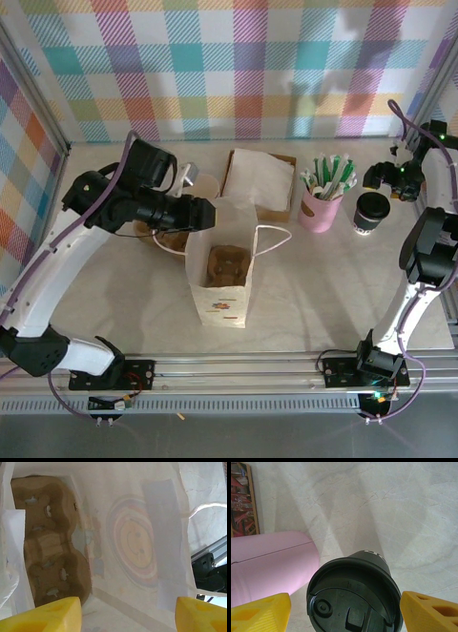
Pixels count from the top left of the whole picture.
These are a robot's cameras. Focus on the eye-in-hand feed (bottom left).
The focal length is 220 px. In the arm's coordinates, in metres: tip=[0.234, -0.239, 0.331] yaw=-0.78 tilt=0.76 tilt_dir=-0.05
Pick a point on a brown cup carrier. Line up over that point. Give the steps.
Brown cup carrier: pixel (49, 542)
Going straight down, the gripper lands at: (16, 553)
Offset right in the image: about 0.039 m
Offset up in the image: about 0.017 m
Image right, in the arm's axes = (cos(yaw), sin(yaw)) = (cos(-0.78), sin(-0.78)) = (0.711, -0.703)
Image up, in the arm's axes = (-sin(yaw), cos(yaw)) = (0.703, 0.711)
Move = offset right * image right + offset up * image up = 0.039 * (0.711, -0.703) + 0.017 * (0.703, 0.711) = (0.040, -0.015) m
Target = tip + move = (0.234, -0.239) + (0.040, -0.015) = (0.274, -0.254) m
Distance to move = sqrt(0.040^2 + (-0.015)^2) = 0.043 m
Already lined up (within 0.02 m)? 0.043 >= 0.02, so no
